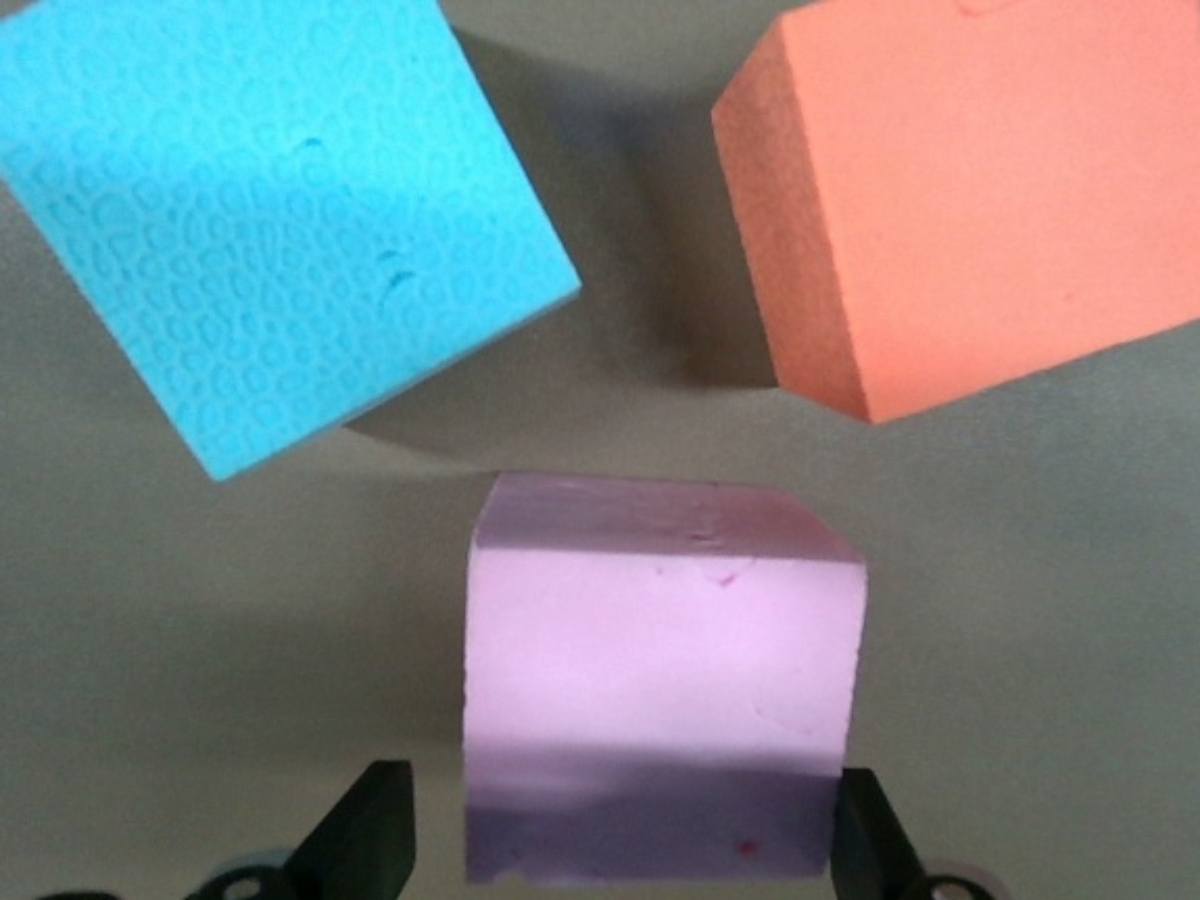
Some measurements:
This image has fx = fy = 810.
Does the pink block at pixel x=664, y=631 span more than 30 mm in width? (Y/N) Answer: Y
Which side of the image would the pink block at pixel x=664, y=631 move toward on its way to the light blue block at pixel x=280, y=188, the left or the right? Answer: left
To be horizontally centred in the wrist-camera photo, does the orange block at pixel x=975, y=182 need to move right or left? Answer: left
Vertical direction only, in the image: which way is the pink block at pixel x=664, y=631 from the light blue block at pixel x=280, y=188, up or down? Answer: down
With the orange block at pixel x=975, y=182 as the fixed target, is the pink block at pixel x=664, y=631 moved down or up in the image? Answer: up
